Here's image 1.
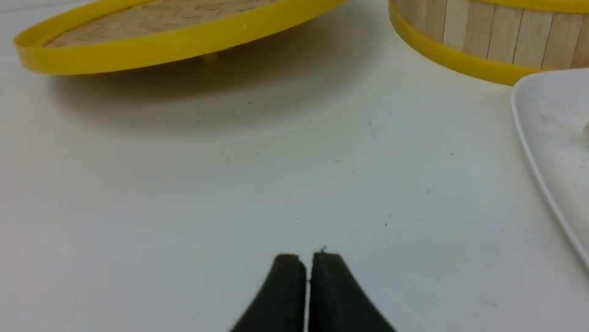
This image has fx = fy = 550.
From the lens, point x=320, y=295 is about 9.7 centimeters away.
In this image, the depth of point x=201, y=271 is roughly 28.9 centimeters.
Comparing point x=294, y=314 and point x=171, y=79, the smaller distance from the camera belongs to point x=294, y=314.
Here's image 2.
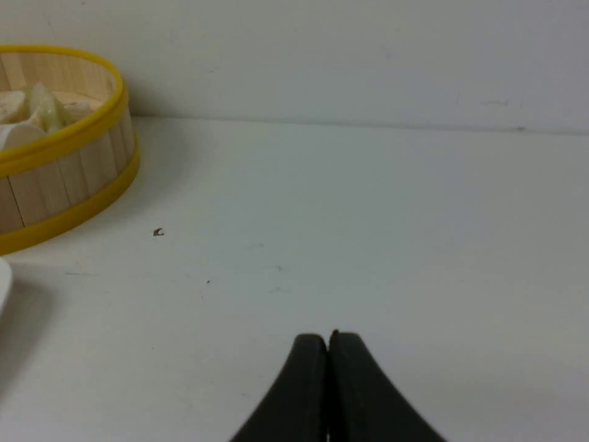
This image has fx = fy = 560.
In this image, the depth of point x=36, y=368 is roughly 31.5 centimeters.
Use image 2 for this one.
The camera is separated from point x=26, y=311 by 35.3 centimeters.
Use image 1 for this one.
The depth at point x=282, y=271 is 10.7 centimeters.
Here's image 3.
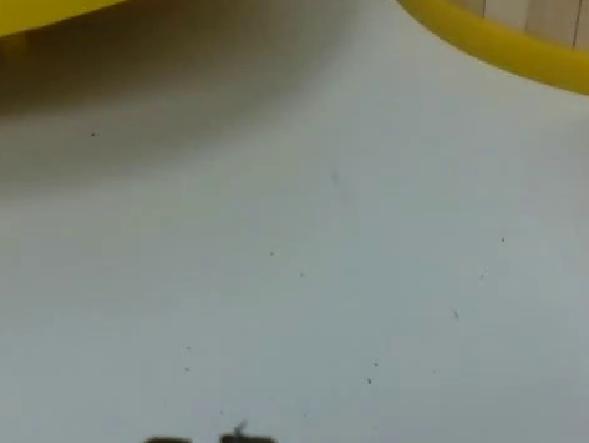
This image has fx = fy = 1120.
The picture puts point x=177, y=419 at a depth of 29.5 centimeters.
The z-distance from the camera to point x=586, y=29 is 39.4 centimeters.
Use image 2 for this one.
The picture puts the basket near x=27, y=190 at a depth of 39.3 centimeters.
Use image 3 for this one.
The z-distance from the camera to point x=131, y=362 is 31.1 centimeters.
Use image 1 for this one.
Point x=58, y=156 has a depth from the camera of 36.9 centimeters.
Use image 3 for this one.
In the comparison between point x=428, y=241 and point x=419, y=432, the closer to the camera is point x=419, y=432.
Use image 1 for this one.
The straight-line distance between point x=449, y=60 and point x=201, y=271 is 24.0 centimeters.
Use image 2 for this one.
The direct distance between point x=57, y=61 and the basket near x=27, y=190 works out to 20.4 centimeters.
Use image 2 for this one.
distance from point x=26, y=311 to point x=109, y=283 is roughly 5.1 centimeters
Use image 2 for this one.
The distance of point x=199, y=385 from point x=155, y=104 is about 36.4 centimeters.
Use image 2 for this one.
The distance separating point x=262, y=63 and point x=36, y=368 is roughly 34.3 centimeters.
